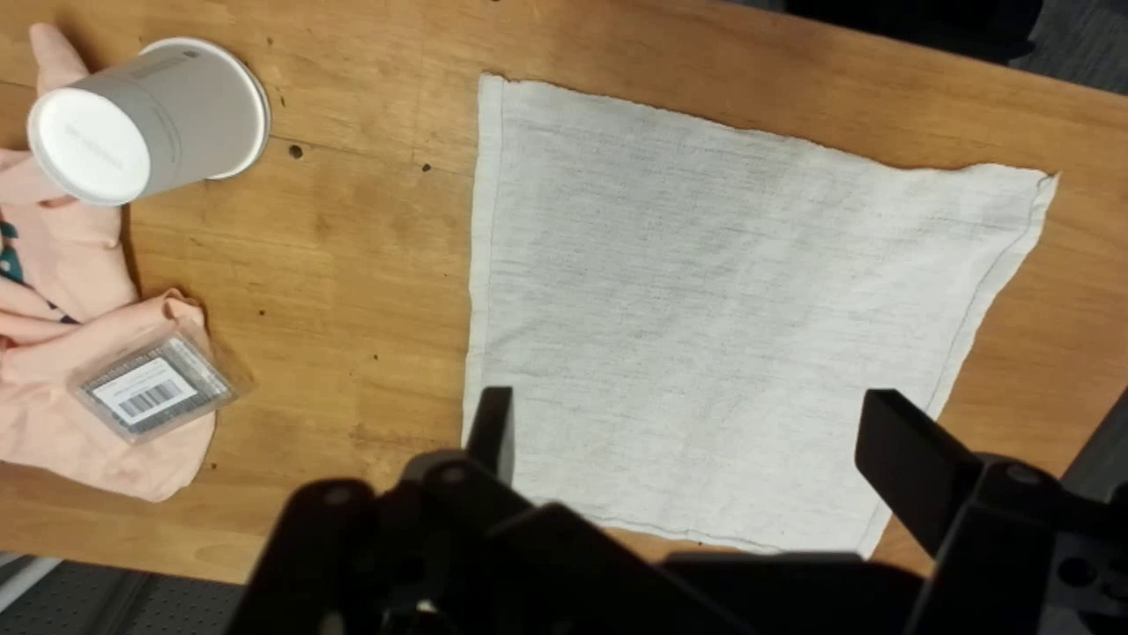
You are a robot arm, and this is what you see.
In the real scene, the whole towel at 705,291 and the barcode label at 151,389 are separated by 0.459m, point to point.
